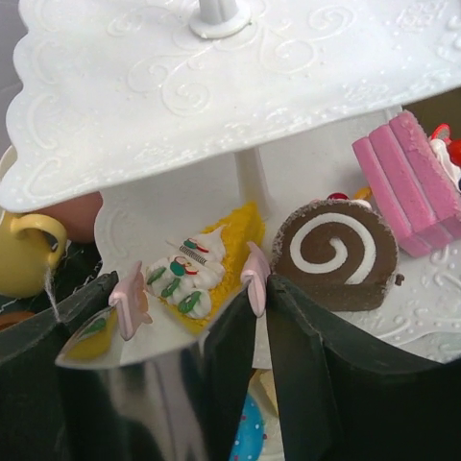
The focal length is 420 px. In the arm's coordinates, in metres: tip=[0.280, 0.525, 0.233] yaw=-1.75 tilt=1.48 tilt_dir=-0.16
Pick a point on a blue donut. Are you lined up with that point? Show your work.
Blue donut: pixel (249, 441)
Spot straight below the gripper: (190, 283)
Offset right in the image ≈ -0.008 m, ignoring height (the point only appears right of the landing spot because of the viewpoint)
Offset up in the image ≈ -0.029 m
Image right, in the arm's axes = (cos(yaw), sin(yaw)) = (cos(-1.75), sin(-1.75)) = (-0.178, -0.984)
Image up, in the arm's axes = (-sin(yaw), cos(yaw)) = (0.984, -0.178)
Move = offset right × image right + offset up × image up = -0.008 × (-0.178, -0.984) + (-0.029) × (0.984, -0.178) = (-0.027, 0.013) m
Goal = tip + move = (0.280, 0.525) + (-0.027, 0.013) = (0.253, 0.538) m
Distance to move = √((-0.027)² + 0.013²) = 0.030 m
Lined up (within 0.02 m)? 0.030 ≥ 0.02, so no
